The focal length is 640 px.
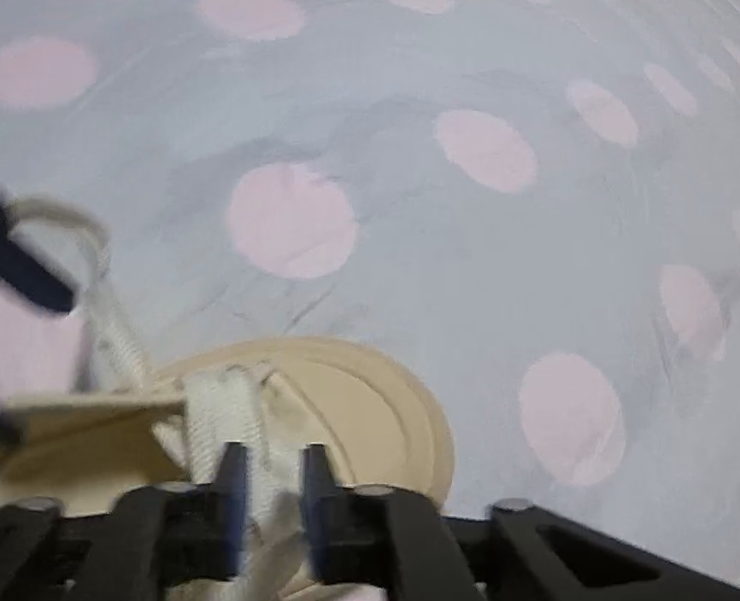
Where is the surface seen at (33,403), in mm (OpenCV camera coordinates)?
(-95, 30, 163)

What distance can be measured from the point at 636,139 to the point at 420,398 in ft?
1.19

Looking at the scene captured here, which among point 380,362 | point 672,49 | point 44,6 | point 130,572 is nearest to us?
point 130,572

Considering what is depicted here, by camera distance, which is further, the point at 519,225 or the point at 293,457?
the point at 519,225

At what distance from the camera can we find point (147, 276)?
0.938 ft

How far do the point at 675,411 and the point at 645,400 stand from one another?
2.5 centimetres

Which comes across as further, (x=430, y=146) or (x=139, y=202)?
(x=430, y=146)

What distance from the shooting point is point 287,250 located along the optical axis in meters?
0.32

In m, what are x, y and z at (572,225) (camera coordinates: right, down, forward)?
(0.132, -0.048, 0.399)

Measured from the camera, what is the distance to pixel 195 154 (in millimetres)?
331

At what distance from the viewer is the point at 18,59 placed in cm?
33.2

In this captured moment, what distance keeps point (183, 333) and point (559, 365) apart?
0.20 m

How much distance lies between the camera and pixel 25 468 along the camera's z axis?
0.18m

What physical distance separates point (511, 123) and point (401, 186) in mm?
122

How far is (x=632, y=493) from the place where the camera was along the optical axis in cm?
31.1

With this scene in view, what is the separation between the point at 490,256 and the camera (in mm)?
359

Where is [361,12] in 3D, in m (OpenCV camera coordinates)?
(-0.002, -0.218, 0.451)

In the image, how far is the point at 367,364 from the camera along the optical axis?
24.0 centimetres

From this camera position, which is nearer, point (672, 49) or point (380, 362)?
point (380, 362)

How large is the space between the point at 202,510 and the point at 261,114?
0.982 feet

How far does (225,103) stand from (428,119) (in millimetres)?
131

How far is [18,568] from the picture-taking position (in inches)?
2.53

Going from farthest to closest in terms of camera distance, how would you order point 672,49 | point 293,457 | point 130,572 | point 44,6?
point 672,49
point 44,6
point 293,457
point 130,572
